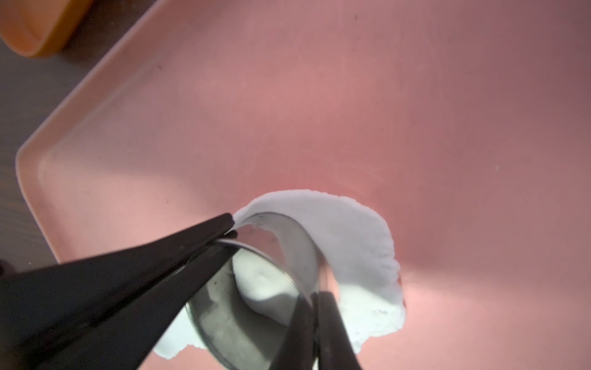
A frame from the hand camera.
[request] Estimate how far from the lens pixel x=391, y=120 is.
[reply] ~0.096 m
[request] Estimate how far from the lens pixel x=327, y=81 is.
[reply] ~0.102 m
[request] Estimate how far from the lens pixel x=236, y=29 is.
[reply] ~0.111 m
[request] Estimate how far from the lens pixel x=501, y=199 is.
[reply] ~0.090 m
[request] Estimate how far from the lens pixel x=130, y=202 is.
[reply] ~0.174 m
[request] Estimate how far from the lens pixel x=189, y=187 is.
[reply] ~0.149 m
